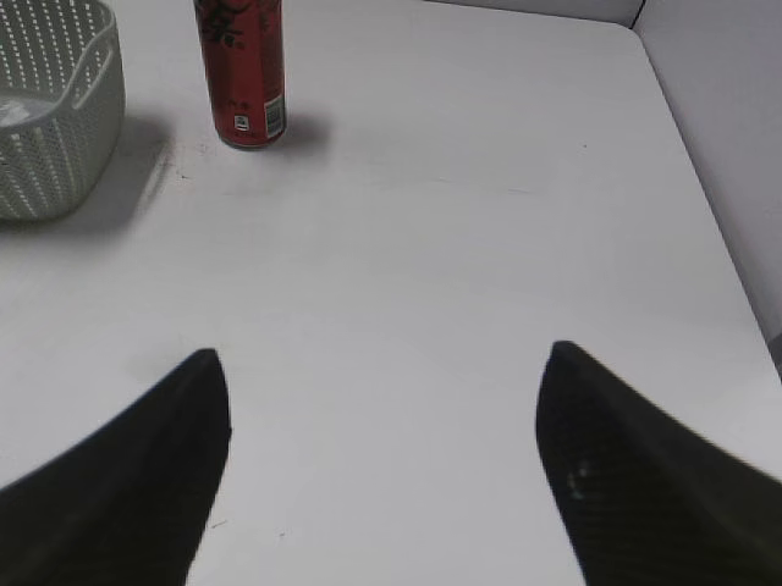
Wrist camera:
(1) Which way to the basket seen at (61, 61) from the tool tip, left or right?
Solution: left
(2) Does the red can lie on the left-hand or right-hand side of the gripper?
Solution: left
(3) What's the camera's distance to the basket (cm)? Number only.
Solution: 44.1
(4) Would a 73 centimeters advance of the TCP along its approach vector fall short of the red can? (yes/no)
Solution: No
